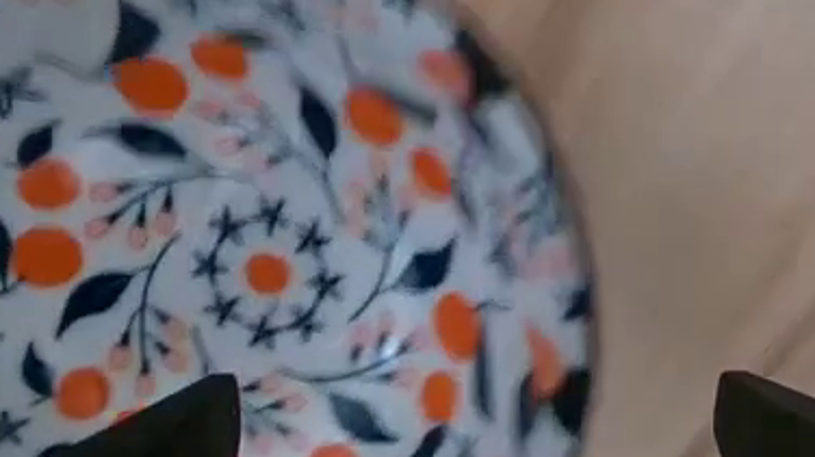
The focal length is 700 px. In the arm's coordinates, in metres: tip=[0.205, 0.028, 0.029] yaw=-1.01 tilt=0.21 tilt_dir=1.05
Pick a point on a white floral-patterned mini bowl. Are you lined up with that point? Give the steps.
White floral-patterned mini bowl: at (167, 163)
Spot straight below the gripper: (487, 407)
Error right in the picture ≈ -0.063 m
Error up in the picture ≈ 0.039 m
Picture right, in the arm's axes = (cos(yaw), sin(yaw)) = (cos(-1.01), sin(-1.01)) = (0.532, -0.847)
Picture up, in the arm's axes = (-sin(yaw), cos(yaw)) = (0.847, 0.532)
Move = error right · picture right + error up · picture up = -0.063 · (0.532, -0.847) + 0.039 · (0.847, 0.532) = (0.000, 0.074) m
New position = tip + move = (0.205, 0.028) + (0.000, 0.074) = (0.205, 0.102) m
Distance to move = √(0.000² + 0.074²) = 0.074 m
Lined up (within 0.02 m)? 0.074 ≥ 0.02, so no
